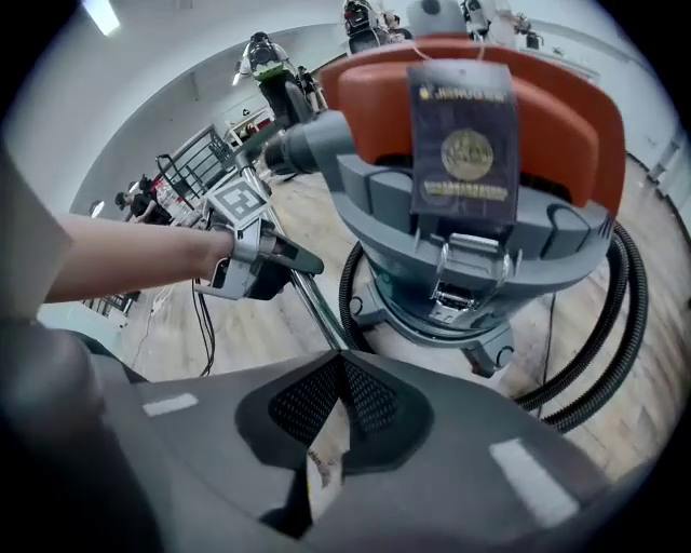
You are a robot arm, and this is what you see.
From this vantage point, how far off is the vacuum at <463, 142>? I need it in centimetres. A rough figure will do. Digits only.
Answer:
5
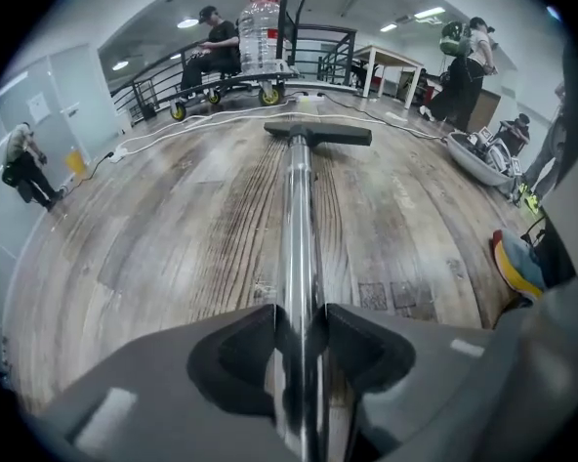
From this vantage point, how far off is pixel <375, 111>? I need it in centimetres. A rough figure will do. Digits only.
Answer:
74
